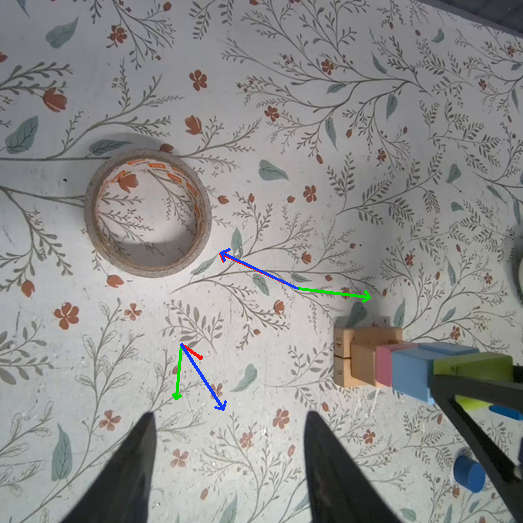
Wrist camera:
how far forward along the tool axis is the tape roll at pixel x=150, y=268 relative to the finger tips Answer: Approx. 12.9 cm.
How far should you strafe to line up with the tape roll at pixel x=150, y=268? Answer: Around 5.5 cm left.
